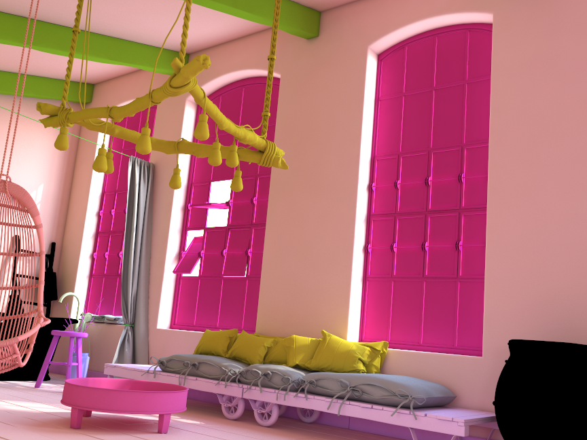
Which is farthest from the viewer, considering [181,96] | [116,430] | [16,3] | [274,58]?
[181,96]

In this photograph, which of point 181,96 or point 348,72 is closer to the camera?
point 348,72

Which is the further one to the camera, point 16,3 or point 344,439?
point 16,3

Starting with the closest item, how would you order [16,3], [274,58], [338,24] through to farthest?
[274,58] → [16,3] → [338,24]

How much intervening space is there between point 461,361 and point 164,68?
4858mm

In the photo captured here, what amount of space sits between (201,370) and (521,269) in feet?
9.27

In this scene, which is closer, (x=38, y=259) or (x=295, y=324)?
(x=295, y=324)

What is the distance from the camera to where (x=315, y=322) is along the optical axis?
5611 millimetres

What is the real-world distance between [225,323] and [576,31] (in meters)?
4.35

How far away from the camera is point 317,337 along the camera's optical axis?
18.2 ft

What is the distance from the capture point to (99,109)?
4.38 metres

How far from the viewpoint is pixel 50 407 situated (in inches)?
190

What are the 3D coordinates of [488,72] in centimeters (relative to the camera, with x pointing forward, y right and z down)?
(532, 171, -129)

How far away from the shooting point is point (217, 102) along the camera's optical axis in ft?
24.4

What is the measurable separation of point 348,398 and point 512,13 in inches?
135

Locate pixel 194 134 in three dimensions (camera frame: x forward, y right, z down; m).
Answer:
(3.94, -0.65, -0.56)

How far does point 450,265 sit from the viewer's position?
5.15m

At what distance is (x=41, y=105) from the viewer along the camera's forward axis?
4589 mm

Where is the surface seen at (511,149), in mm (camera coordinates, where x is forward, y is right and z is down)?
(4816, 1741, -566)

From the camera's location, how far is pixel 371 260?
563 cm

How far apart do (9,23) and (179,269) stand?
3.09m

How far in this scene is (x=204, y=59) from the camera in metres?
3.65

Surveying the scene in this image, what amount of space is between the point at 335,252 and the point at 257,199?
55.6 inches
